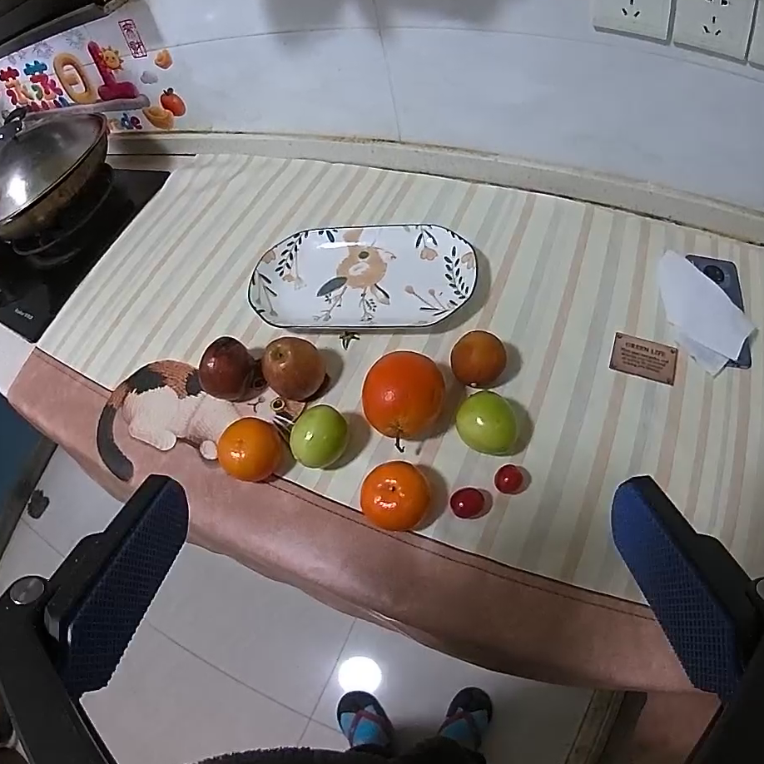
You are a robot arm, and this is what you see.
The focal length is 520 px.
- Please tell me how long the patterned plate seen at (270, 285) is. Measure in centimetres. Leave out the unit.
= 28.2
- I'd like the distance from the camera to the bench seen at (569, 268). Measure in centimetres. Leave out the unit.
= 58.8
